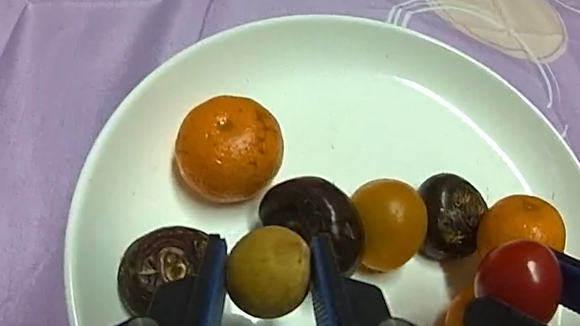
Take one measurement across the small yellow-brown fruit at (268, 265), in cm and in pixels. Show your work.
True span ≈ 2.6 cm
Endpoints: (268, 225), (268, 319)
Apparent span = 319 - 225 = 94 px
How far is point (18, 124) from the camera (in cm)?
20.5
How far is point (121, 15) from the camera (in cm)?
26.9
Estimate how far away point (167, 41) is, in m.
0.255
